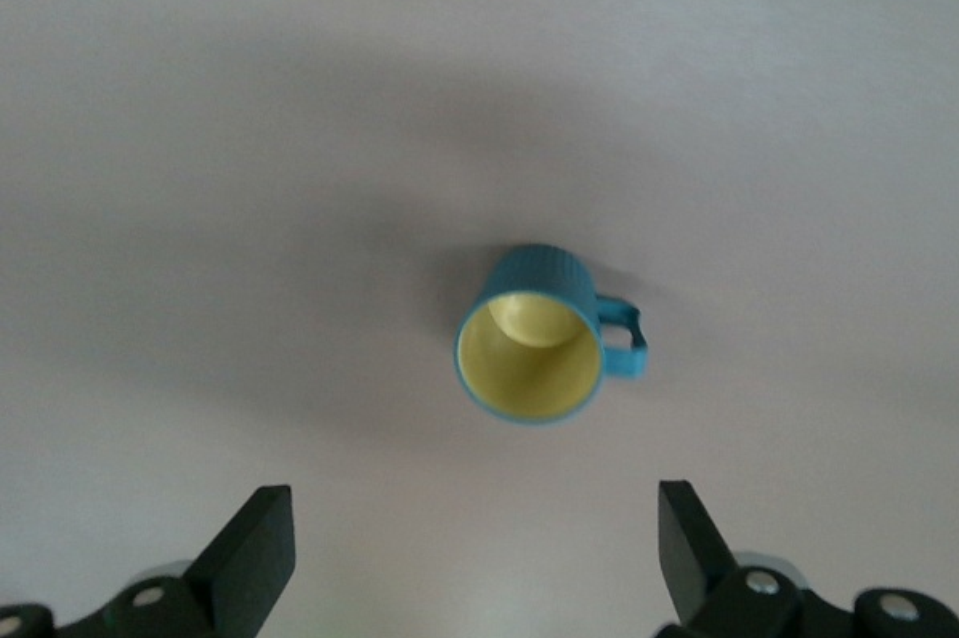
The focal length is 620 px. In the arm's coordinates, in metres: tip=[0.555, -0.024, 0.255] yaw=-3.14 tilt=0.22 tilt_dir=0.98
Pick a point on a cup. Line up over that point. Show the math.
Cup: pixel (533, 356)
Going straight down, the gripper lands at: (547, 238)
Offset right in the image ≈ -0.008 m
Offset up in the image ≈ -0.078 m
Image right, in the arm's axes = (cos(yaw), sin(yaw)) = (cos(-3.14), sin(-3.14)) = (-1.000, -0.002)
Image up, in the arm's axes = (-sin(yaw), cos(yaw)) = (0.002, -1.000)
Move = offset right × image right + offset up × image up = -0.008 × (-1.000, -0.002) + (-0.078) × (0.002, -1.000) = (0.008, 0.078) m
New position = tip + move = (0.555, -0.024) + (0.008, 0.078) = (0.563, 0.054) m
Distance to move = √(0.008² + 0.078²) = 0.078 m
Already lined up (within 0.02 m)? 0.078 ≥ 0.02, so no
